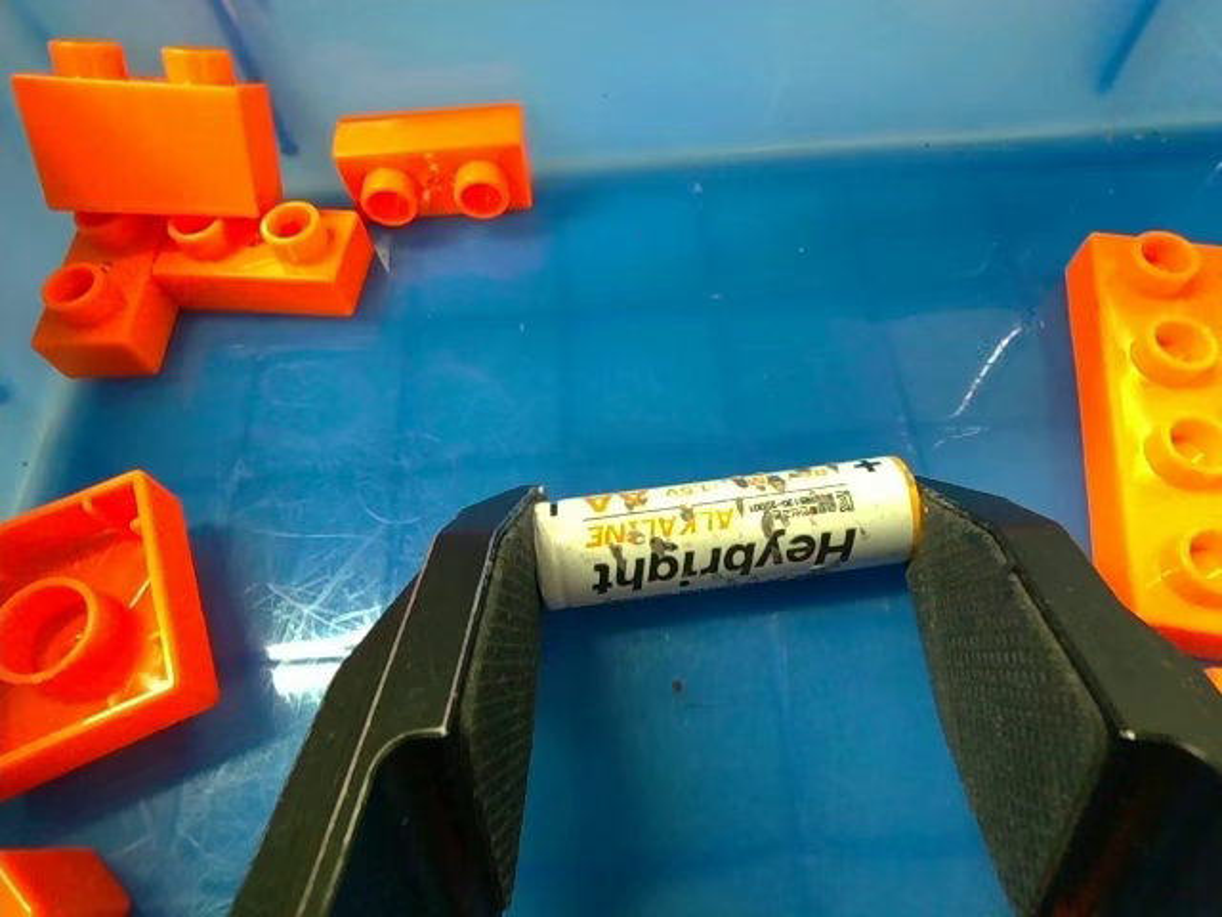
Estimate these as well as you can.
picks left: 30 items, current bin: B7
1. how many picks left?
30 items
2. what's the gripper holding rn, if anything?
It's holding a white Heybright AA battery by its two ends.
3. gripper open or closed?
It's partly open, with the jaws apart and closed onto an object between them.
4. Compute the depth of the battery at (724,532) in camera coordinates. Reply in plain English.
The camera is 95mm from the battery at (724,532).
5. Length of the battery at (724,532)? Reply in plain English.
It's about 48mm long.
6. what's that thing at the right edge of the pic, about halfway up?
It's an orange toy building brick with round hollow studs on top.
